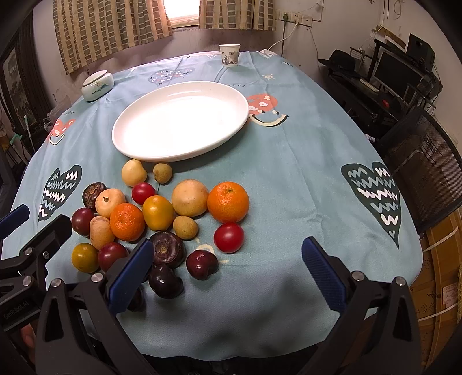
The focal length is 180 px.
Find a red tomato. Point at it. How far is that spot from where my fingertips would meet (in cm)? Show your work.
Where the fingertips would meet: at (230, 237), depth ≈ 12.9 cm
Red tomato: at (228, 237), depth ≈ 17.2 cm
Forward = object depth − fingertip depth = 17.2 − 12.9 = 4.3 cm
Right of the fingertips ≈ -0.1 cm
Down from the fingertips ≈ 1.2 cm
Distance = √(forward² + right² + down²) = √(4.3² + (-0.1)² + 1.2²) = 4.5 cm
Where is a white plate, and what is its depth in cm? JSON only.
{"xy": [178, 121], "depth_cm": 31.0}
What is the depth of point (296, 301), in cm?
14.4
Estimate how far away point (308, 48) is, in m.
0.904
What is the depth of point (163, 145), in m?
0.274
